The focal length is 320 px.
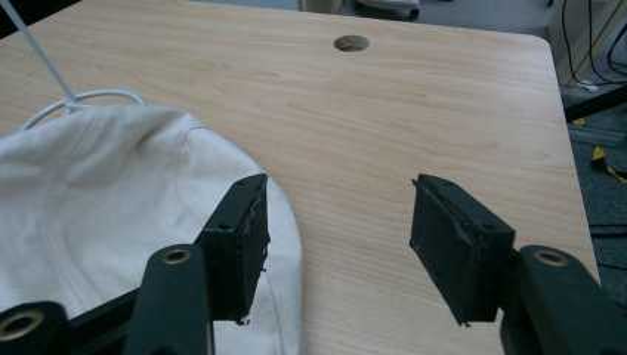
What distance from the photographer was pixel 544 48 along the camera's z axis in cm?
41.3

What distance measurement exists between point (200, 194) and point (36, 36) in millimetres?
511

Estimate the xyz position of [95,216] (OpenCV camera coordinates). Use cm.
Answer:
(-15.8, 2.9, 23.2)

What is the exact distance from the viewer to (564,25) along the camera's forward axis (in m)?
1.469

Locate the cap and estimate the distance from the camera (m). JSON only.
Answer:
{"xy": [111, 215], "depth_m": 0.236}

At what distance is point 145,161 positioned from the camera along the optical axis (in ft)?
0.804

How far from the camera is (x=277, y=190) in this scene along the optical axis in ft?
0.775

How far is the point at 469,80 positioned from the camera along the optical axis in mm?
372

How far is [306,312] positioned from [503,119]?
0.271m

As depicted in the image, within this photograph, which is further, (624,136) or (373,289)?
(624,136)

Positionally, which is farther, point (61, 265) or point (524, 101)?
point (524, 101)

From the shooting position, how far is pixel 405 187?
272 millimetres

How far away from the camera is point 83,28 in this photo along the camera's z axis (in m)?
0.526

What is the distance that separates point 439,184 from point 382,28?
442 mm

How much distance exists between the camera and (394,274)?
0.729ft

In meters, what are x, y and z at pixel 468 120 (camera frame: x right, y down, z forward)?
(0.157, -0.057, 0.325)

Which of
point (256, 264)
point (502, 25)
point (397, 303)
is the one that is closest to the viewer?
point (256, 264)

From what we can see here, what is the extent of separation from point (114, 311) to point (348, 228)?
19.8 centimetres
